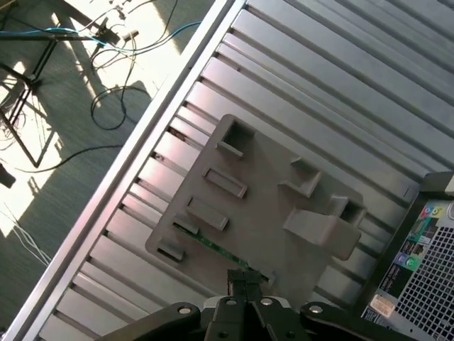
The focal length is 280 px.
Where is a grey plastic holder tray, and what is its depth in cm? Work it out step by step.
Location: (252, 206)
Edges: (184, 179), (325, 266)
Size in the image = sqrt((325 - 184)^2 + (266 - 179)^2) = 166 px
True size ≈ 21.5 cm
Distance = focal length * true size / size in the image = 280 * 21.5 / 166 = 36.3 cm
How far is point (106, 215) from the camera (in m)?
0.364
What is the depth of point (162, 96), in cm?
37.2
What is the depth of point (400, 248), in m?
0.355
